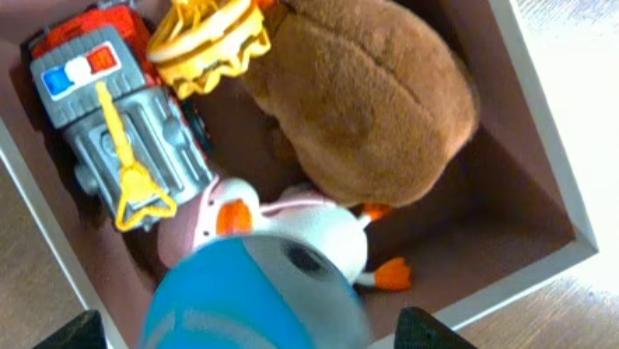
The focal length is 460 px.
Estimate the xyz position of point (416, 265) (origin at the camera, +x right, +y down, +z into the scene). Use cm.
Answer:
(5.5, 4.7, 24.4)

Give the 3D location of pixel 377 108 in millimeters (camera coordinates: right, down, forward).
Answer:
(24, -24, 172)

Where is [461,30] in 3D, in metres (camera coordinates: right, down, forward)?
(0.065, -0.062, 0.203)

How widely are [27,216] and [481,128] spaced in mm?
245

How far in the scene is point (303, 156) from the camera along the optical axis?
8.61 inches

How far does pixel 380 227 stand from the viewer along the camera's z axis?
0.893 feet

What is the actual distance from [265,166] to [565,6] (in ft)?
0.64

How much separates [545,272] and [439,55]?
0.324ft

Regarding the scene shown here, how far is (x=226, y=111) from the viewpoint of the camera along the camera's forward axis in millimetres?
248

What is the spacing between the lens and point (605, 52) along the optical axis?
286 mm

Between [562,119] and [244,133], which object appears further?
[562,119]

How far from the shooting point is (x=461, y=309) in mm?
194

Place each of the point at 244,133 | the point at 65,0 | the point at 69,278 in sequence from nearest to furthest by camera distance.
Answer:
the point at 69,278 → the point at 65,0 → the point at 244,133

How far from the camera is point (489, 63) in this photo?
0.20 m

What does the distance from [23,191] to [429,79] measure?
15.4cm

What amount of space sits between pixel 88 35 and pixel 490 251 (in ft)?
0.67

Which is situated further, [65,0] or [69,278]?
[65,0]

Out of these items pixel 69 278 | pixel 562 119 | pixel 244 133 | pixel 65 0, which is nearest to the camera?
pixel 69 278

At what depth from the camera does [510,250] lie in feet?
0.72

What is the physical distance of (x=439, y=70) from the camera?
178 millimetres

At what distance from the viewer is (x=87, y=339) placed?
8.0cm

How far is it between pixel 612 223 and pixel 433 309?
0.17m

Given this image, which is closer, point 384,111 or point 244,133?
point 384,111
